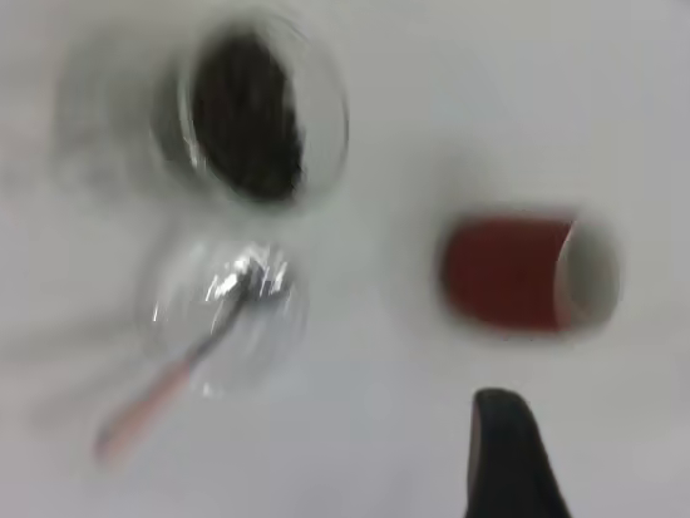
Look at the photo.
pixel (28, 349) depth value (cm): 31.6
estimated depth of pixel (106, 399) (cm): 34.0
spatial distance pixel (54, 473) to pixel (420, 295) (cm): 24.7
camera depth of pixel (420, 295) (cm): 49.1
